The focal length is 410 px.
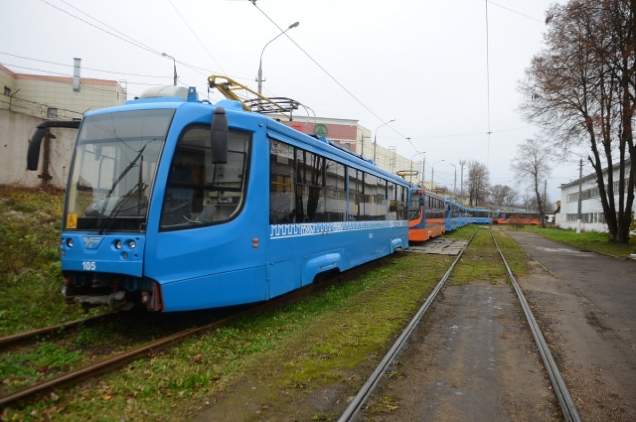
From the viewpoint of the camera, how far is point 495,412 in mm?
3797

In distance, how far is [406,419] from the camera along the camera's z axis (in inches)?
143

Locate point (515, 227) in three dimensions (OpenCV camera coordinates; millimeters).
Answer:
(28267, 2428, 59219)

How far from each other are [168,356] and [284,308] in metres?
2.76

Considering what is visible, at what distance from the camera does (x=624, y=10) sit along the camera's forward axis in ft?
67.4

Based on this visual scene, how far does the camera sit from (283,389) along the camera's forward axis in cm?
412

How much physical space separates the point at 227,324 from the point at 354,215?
4.63m

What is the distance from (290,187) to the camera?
6.91 metres

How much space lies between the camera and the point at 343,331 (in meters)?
6.05

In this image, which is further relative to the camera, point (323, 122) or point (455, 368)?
point (323, 122)

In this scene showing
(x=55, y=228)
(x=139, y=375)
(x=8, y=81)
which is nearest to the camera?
(x=139, y=375)

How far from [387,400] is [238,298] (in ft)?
8.31

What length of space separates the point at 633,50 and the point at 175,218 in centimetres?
2281

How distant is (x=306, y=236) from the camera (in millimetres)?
7352

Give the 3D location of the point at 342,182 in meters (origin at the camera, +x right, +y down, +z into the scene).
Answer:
(0.54, -0.62, 9.11)

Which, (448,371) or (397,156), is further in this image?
(397,156)

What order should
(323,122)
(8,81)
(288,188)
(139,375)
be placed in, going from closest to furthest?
(139,375) < (288,188) < (8,81) < (323,122)

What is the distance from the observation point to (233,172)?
5.73 metres

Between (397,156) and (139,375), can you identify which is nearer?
(139,375)

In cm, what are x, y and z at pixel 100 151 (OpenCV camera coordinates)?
(-287, -78, 547)

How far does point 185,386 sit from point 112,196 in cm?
258

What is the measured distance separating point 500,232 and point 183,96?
1746 inches

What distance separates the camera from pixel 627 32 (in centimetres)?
2094
